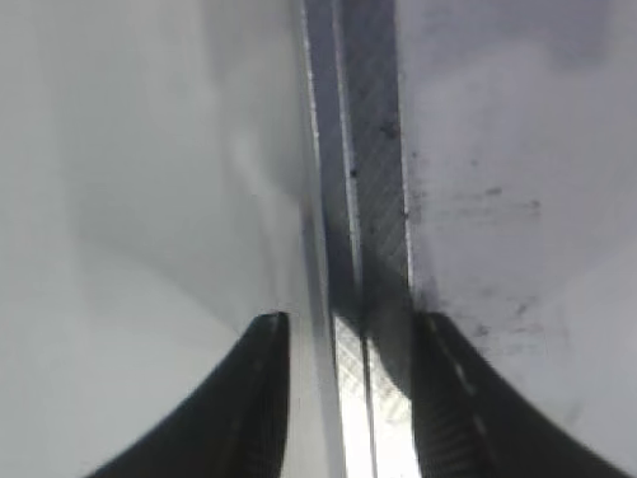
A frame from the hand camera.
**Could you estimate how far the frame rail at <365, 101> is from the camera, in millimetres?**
About 105 millimetres

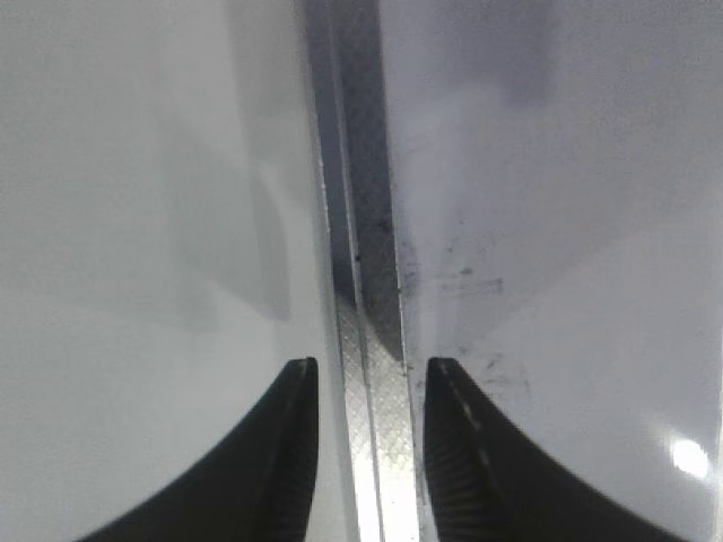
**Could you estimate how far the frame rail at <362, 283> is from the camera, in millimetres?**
About 132 millimetres

